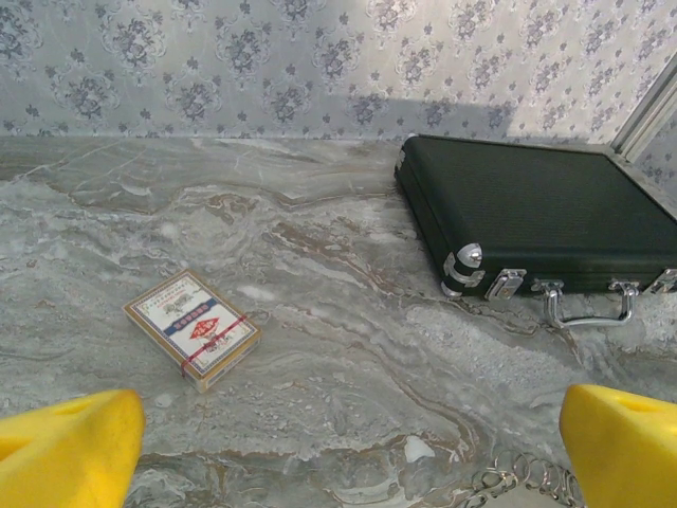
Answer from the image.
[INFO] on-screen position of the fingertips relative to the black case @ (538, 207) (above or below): below
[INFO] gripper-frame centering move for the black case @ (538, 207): 19.6 centimeters to the right and 6.8 centimeters down
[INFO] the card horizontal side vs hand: left
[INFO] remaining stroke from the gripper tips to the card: 18.3 centimeters
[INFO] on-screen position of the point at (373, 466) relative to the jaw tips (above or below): below
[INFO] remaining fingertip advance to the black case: 33.9 centimeters
